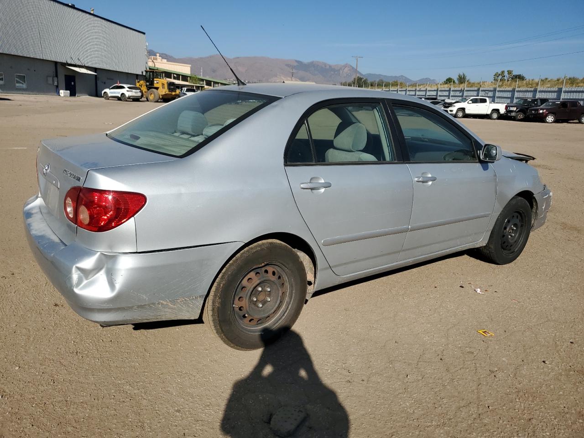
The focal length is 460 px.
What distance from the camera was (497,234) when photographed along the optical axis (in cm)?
454

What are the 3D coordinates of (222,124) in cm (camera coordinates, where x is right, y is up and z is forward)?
(-46, 62, 302)

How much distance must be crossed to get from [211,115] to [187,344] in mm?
1603

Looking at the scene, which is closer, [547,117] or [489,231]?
[489,231]

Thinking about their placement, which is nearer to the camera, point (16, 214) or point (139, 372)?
point (139, 372)

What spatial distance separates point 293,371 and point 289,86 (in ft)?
6.92

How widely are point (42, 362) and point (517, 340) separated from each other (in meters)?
3.24

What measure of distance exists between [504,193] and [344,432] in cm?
299

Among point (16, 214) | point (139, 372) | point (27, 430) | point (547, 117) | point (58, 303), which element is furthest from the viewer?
point (547, 117)

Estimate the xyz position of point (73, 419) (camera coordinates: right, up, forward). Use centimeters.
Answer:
(-114, -104, 238)

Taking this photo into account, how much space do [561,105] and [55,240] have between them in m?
37.5

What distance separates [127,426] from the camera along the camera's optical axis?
2.35m

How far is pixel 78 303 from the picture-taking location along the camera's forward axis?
248 cm

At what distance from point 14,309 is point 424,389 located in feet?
9.66

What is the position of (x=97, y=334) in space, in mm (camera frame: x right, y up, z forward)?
(-1343, -800, 3166)

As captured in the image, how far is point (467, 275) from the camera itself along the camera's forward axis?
14.9ft

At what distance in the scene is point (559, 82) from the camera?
158 ft

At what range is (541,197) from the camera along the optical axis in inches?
192

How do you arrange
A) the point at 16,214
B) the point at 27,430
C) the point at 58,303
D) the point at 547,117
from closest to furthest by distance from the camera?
the point at 27,430 → the point at 58,303 → the point at 16,214 → the point at 547,117

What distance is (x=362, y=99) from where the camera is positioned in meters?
3.59

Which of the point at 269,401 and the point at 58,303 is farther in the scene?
the point at 58,303

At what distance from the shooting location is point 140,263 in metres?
2.44

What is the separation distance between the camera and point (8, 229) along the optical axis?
195 inches
